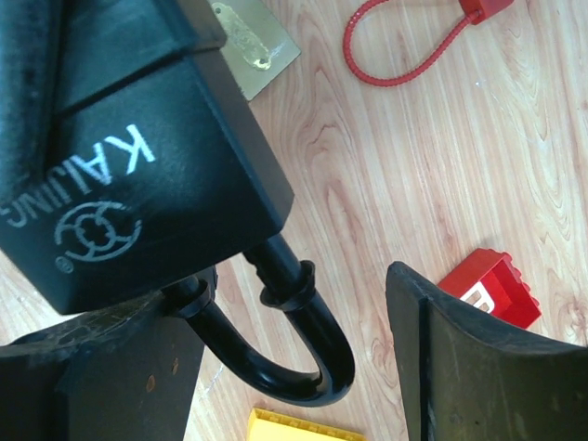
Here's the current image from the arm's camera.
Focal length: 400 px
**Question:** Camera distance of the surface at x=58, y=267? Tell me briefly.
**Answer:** Its depth is about 2.7 inches.

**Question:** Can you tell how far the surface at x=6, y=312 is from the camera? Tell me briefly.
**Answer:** Roughly 10.0 inches from the viewpoint.

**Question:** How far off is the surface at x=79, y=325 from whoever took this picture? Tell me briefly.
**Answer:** 3.4 inches or so.

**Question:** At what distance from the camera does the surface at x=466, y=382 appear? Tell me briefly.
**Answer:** It's 2.6 inches away.

